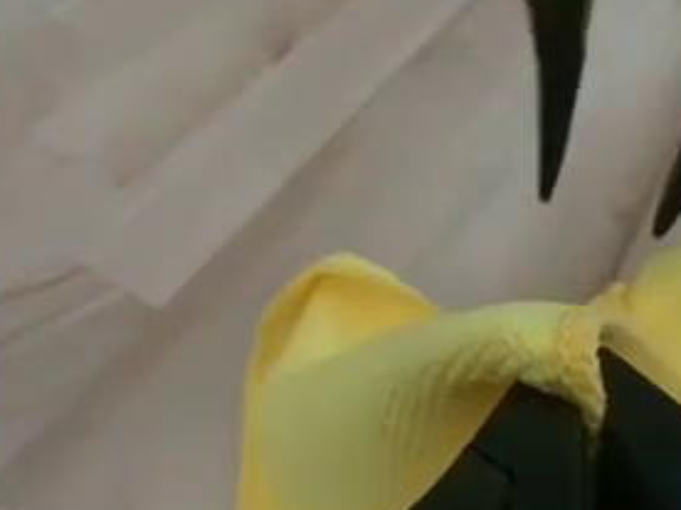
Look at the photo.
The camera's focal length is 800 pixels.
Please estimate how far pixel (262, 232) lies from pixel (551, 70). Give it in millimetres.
137 millimetres

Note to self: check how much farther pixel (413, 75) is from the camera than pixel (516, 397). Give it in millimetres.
299 millimetres

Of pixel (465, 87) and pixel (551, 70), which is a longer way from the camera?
pixel (465, 87)

